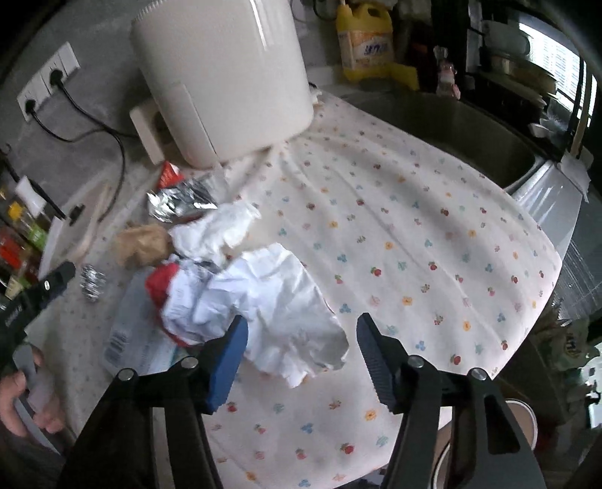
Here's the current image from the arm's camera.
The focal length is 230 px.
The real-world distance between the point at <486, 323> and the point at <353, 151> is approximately 22 centimeters.
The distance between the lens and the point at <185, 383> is 6 centimeters.
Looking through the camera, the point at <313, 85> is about 33 centimeters away.
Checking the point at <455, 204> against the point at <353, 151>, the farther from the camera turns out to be the point at <353, 151>.
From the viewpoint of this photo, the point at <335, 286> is 16 centimeters away.
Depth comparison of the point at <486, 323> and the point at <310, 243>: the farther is the point at <310, 243>.
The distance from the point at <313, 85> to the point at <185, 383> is 45 centimeters.
